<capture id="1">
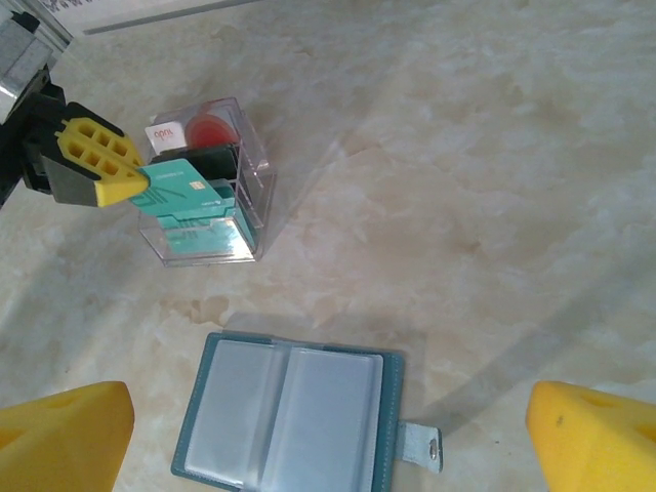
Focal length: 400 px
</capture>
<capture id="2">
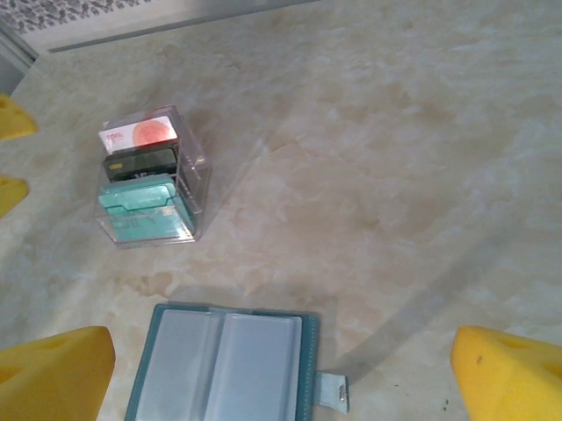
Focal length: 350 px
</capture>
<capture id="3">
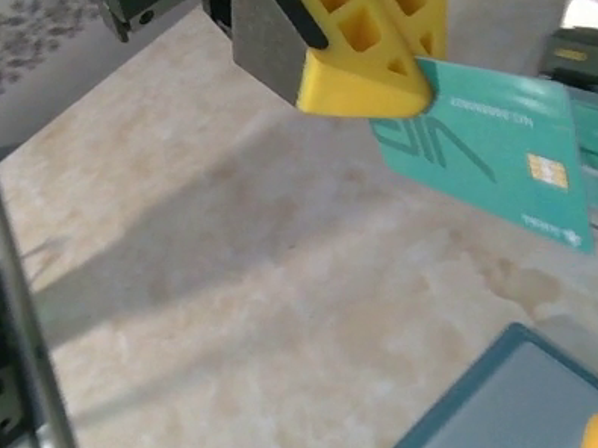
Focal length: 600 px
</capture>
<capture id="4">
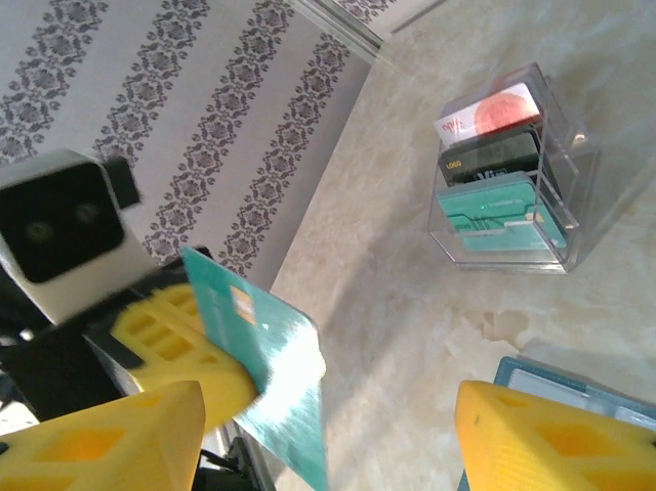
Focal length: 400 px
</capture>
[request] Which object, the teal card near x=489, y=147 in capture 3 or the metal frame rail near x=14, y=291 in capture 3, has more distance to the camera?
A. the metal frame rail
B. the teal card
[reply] A.
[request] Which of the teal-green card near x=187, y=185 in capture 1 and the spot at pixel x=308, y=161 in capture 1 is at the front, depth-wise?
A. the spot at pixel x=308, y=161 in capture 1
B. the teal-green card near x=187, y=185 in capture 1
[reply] B.
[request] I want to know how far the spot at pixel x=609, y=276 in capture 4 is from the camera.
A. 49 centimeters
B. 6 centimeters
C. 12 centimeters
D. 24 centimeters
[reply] D.
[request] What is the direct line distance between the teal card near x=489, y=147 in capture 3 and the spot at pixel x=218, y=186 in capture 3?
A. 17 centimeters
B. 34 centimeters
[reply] B.
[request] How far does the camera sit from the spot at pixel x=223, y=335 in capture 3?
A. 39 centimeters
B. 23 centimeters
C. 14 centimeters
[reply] A.
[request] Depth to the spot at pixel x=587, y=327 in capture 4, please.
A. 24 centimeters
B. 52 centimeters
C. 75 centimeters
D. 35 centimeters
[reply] A.
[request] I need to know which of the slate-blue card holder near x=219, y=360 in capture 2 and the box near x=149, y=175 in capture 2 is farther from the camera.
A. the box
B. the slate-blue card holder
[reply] A.
